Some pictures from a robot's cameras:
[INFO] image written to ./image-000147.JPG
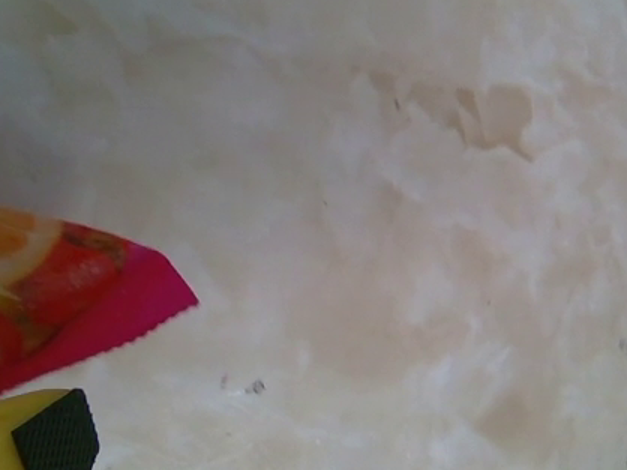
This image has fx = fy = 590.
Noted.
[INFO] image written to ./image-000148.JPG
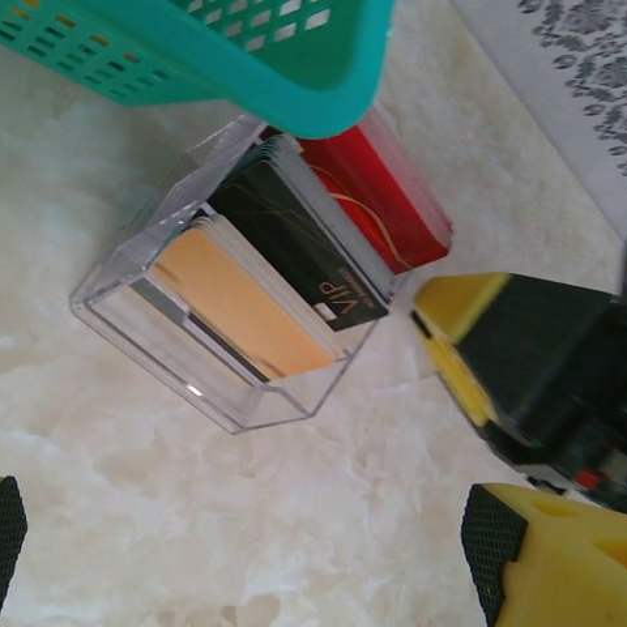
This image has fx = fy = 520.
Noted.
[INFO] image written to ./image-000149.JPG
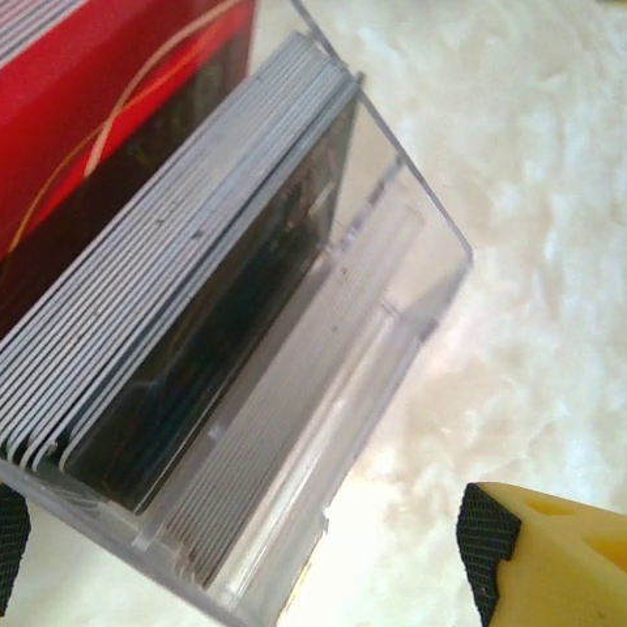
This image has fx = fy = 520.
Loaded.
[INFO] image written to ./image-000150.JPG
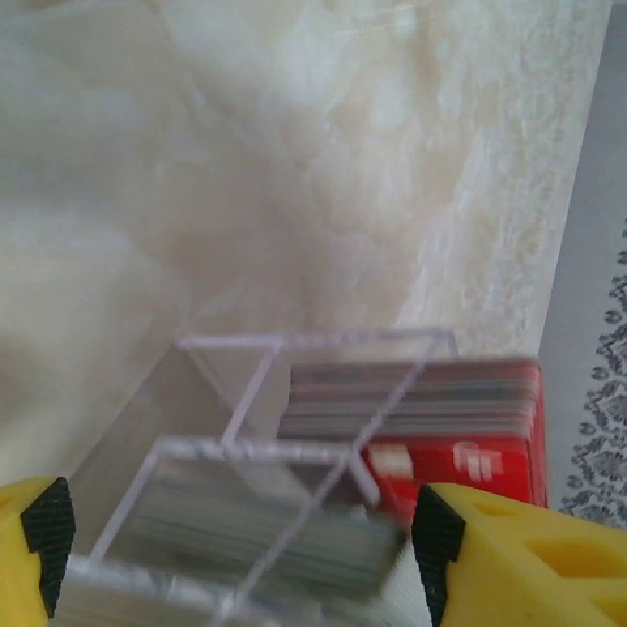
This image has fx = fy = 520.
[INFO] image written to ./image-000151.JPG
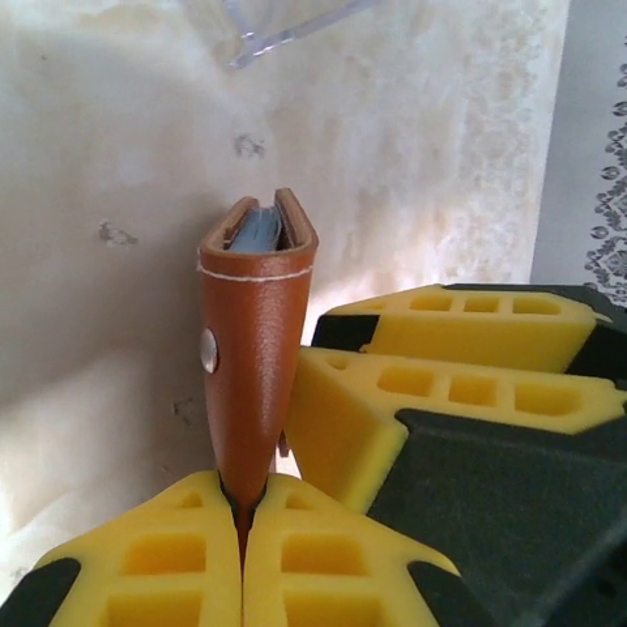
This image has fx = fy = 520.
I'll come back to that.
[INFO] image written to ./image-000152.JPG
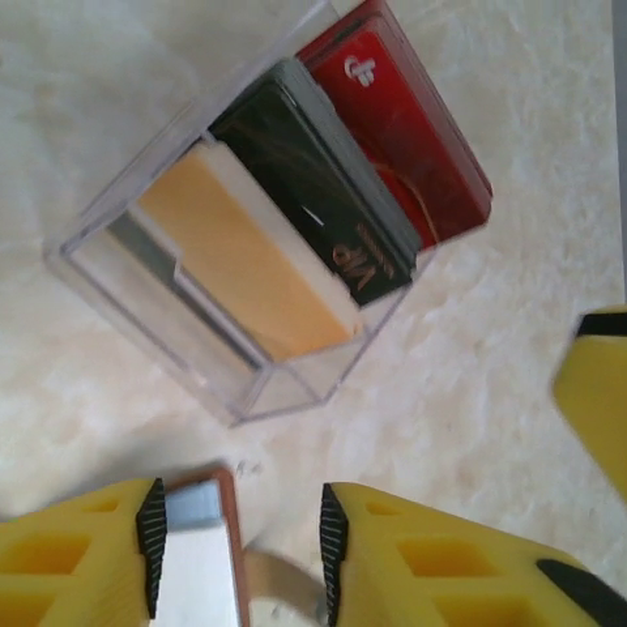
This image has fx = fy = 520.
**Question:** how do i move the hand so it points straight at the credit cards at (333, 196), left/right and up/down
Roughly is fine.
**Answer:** right by 30 mm, up by 33 mm

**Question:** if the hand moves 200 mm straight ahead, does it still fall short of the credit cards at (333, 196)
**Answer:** nope

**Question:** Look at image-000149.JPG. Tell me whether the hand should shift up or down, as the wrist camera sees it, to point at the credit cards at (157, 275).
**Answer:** up

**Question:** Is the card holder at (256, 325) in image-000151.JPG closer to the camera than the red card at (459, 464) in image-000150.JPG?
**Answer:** yep

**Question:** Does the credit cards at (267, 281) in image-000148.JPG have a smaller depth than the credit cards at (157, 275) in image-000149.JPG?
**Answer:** nope

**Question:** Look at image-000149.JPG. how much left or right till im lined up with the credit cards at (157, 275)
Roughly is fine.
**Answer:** left by 12 mm

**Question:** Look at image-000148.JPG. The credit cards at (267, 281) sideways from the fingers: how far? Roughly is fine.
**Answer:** right by 9 mm

